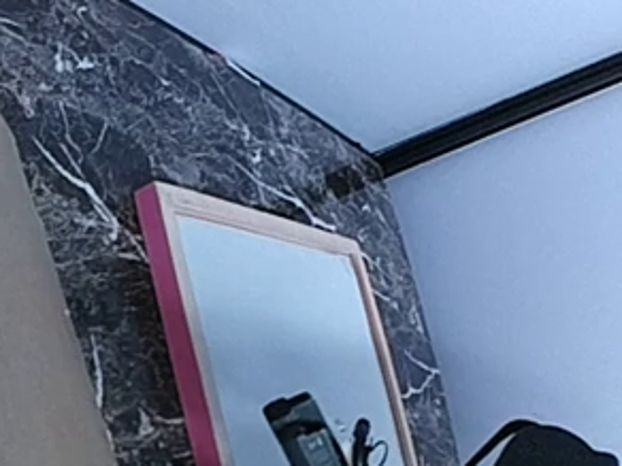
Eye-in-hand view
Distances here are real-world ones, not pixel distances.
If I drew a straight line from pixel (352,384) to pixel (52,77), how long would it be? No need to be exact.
38 cm

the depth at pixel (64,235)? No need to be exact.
40 cm

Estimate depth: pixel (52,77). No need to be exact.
45 cm

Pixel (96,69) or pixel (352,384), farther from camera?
pixel (352,384)

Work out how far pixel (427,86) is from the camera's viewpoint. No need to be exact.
92 cm

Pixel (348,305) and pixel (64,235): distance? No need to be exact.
36 cm

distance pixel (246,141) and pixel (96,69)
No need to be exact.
19 cm

